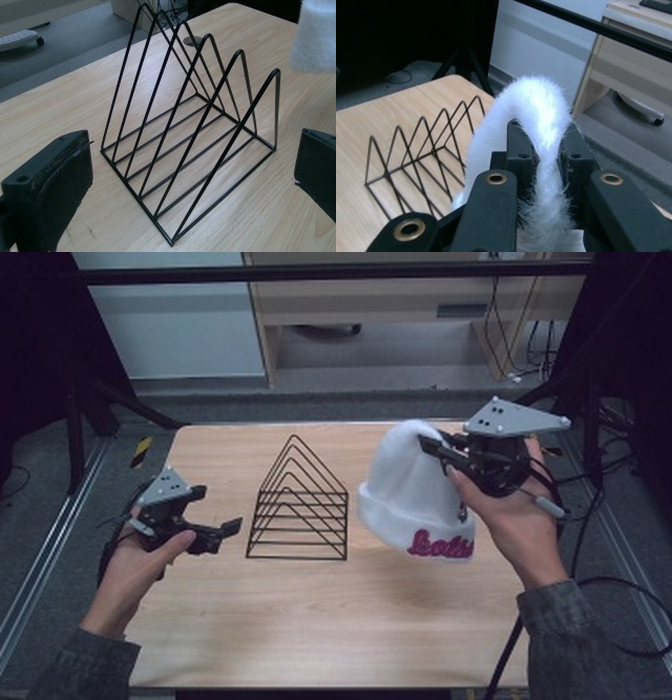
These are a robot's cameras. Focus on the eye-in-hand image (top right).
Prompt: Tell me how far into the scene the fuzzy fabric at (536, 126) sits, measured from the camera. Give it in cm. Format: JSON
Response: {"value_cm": 10.0}

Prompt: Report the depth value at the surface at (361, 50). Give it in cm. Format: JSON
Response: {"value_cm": 147.9}

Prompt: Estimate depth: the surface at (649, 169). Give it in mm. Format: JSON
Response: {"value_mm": 1413}

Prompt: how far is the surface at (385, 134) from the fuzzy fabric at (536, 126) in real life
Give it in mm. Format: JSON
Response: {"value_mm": 518}

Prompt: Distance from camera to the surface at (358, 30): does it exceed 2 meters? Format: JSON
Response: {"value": false}

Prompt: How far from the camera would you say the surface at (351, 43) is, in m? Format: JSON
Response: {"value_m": 1.417}

